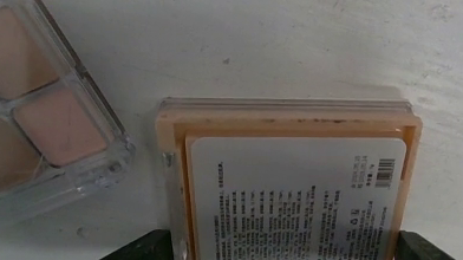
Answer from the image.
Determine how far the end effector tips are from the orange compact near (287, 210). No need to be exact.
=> Looks like 2 cm.
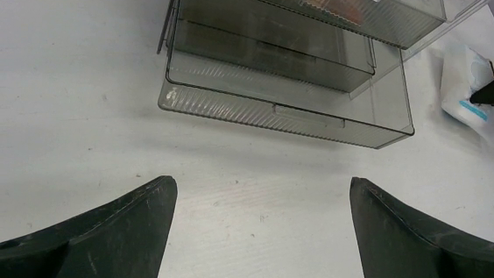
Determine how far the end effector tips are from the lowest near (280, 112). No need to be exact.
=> Looks like 15 cm.
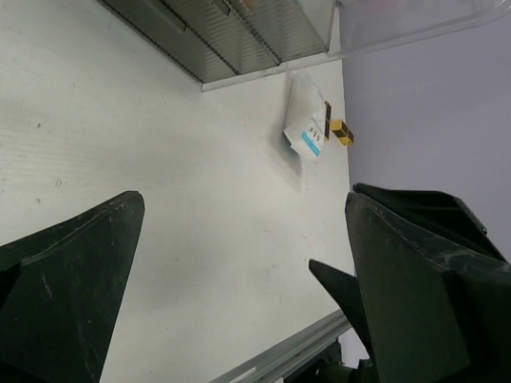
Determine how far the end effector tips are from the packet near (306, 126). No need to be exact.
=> Looks like 43 cm.
